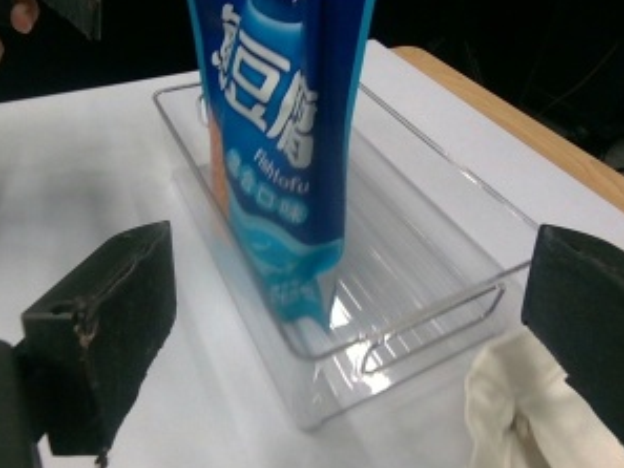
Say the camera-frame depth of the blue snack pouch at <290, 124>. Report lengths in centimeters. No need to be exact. 20cm
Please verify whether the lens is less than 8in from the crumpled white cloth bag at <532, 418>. yes
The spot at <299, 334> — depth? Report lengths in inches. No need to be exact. 11in
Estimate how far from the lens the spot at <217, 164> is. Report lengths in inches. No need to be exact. 10in
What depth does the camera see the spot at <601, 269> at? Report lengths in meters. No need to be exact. 0.08m
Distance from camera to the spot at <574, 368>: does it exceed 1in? yes
